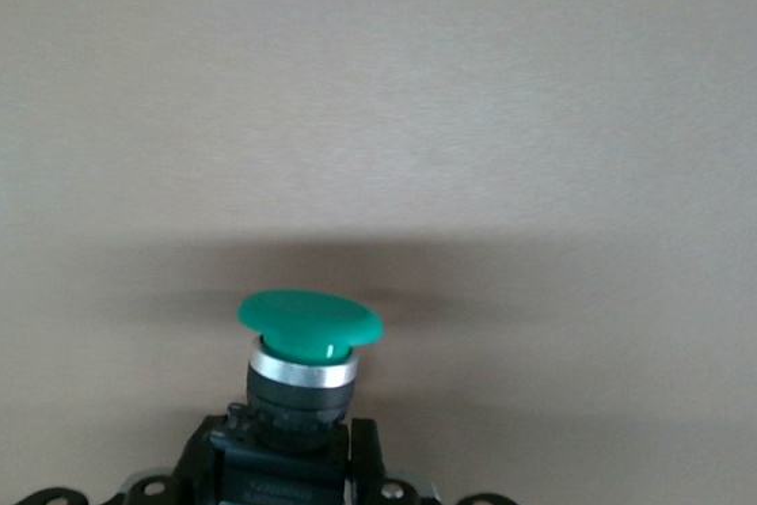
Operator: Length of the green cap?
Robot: 3.8 centimetres
